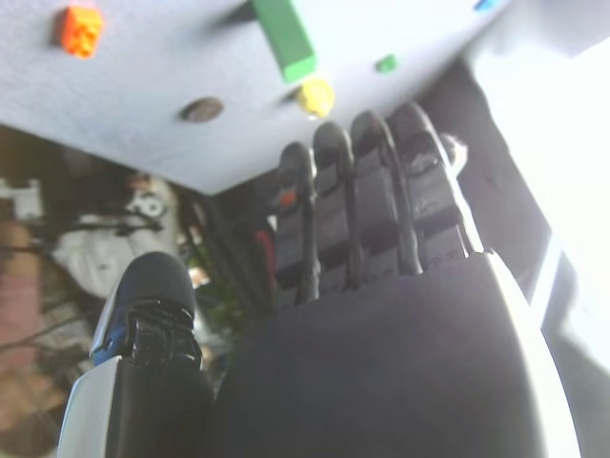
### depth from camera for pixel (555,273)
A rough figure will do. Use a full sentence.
The distance between the lens and pixel (555,273) is 66 centimeters.

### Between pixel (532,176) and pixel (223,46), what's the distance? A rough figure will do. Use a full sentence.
The distance of pixel (532,176) from pixel (223,46) is about 63 centimeters.

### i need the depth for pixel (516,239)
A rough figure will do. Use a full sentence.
Seen from the camera, pixel (516,239) lies at a depth of 69 centimeters.

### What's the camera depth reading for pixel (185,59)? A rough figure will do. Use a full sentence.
Looking through the camera, pixel (185,59) is about 25 centimeters away.

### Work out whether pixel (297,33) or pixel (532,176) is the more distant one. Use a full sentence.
Between pixel (297,33) and pixel (532,176), the one lying at greater depth is pixel (532,176).

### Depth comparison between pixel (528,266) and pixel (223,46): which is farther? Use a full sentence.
Between pixel (528,266) and pixel (223,46), the greater distance from the camera belongs to pixel (528,266).

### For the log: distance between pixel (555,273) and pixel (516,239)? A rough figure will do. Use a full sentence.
The estimated distance from pixel (516,239) to pixel (555,273) is 10 centimeters.

